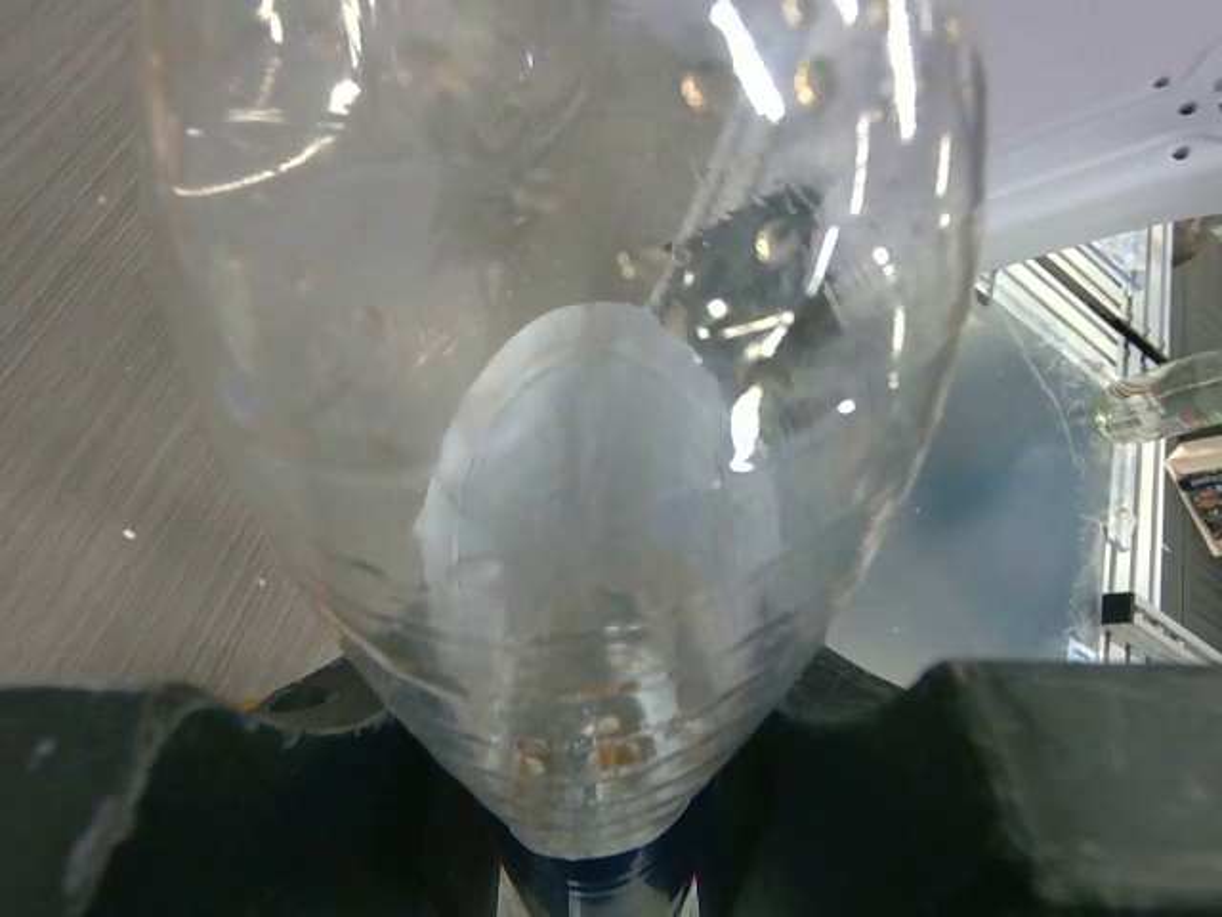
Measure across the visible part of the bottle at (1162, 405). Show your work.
Physical span ≈ 6.2 cm
Edge pixels: (1154, 371), (1170, 434)
Span in the image = sqrt((1170 - 1154)^2 + (434 - 371)^2) = 65 px
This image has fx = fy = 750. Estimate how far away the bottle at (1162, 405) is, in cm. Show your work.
Depth = focal length * physical span / span in the image = 750 * 6.2 / 65 = 71.5 cm
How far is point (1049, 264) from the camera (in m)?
0.782
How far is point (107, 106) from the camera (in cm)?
38.9
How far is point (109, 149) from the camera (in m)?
0.384
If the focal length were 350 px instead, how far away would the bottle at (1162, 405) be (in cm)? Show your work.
Depth = focal length * physical span / span in the image = 350 * 6.2 / 65 = 33.4 cm
